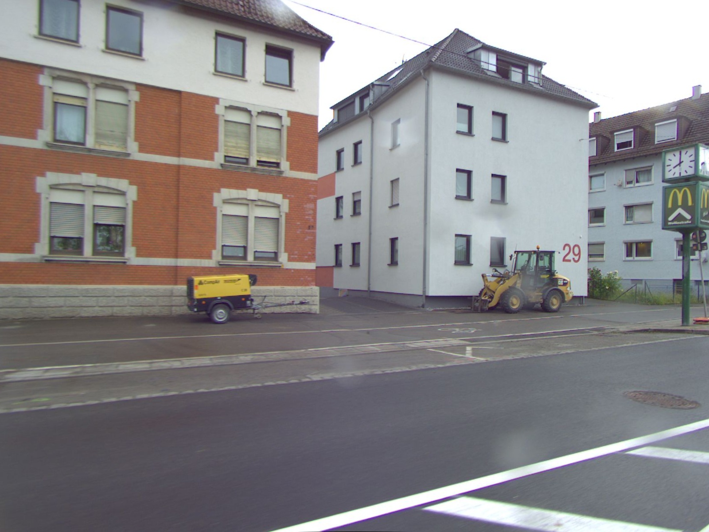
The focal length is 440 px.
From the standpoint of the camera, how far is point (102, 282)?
13420mm

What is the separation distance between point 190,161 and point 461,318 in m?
10.6

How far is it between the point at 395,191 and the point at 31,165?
572 inches

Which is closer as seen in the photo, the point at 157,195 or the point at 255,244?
the point at 157,195

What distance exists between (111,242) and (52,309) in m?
2.50

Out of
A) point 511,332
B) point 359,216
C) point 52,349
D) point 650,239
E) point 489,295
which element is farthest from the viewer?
point 650,239

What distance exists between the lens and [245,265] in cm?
1516

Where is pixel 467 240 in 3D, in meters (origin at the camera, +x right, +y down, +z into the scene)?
(5.11, -1.08, 19.75)

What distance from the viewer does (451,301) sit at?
1974cm

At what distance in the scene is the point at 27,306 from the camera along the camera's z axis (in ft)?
41.1

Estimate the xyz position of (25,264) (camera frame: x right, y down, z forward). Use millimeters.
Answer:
(-9477, -37, 12577)

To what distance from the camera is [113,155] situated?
13546mm

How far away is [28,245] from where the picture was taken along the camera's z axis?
1263 cm

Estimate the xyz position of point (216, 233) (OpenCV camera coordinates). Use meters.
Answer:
(-4.64, -1.04, 14.74)

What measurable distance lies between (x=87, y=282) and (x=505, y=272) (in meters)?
15.6

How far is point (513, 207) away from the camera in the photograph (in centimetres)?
2079

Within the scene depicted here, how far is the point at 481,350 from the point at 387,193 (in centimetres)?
1424

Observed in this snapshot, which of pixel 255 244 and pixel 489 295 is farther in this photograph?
pixel 489 295

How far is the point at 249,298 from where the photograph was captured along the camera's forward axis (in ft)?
43.8

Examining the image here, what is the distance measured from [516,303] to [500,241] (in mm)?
3692

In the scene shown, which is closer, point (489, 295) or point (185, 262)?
point (185, 262)

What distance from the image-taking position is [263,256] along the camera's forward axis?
15674mm

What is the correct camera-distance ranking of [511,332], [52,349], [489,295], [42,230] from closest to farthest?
[52,349] < [511,332] < [42,230] < [489,295]
